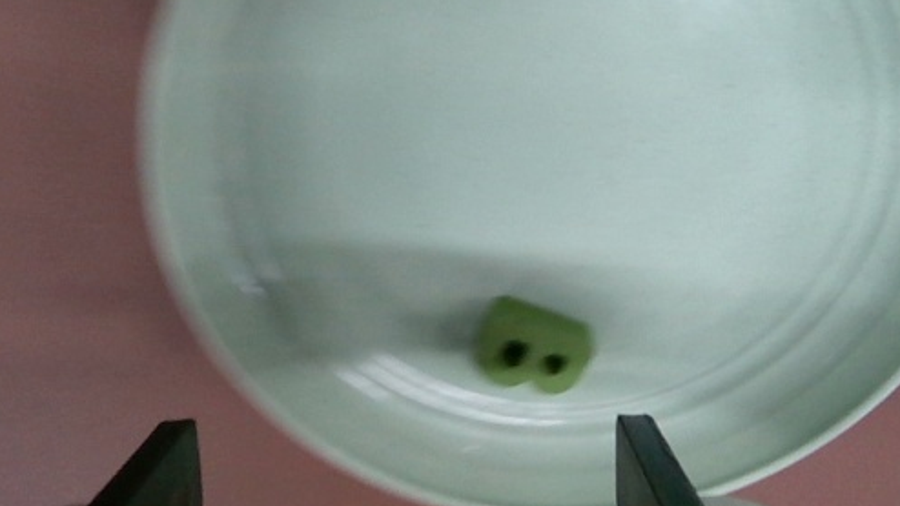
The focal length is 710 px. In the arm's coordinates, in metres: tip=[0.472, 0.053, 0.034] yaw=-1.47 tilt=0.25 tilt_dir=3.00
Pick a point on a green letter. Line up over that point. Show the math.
Green letter: pixel (534, 344)
Where the gripper would land: (423, 328)
Error right in the image ≈ 0.032 m
Error up in the image ≈ -0.002 m
Image right, in the arm's axes = (cos(yaw), sin(yaw)) = (cos(-1.47), sin(-1.47)) = (0.101, -0.995)
Image up, in the arm's axes = (-sin(yaw), cos(yaw)) = (0.995, 0.101)
Move = error right × image right + error up × image up = 0.032 × (0.101, -0.995) + (-0.002) × (0.995, 0.101) = (0.001, -0.032) m
Target = tip + move = (0.472, 0.053) + (0.001, -0.032) = (0.473, 0.021) m
Length of the move = √(0.001² + (-0.032)²) = 0.032 m
Already lined up (within 0.02 m)? 0.032 ≥ 0.02, so no
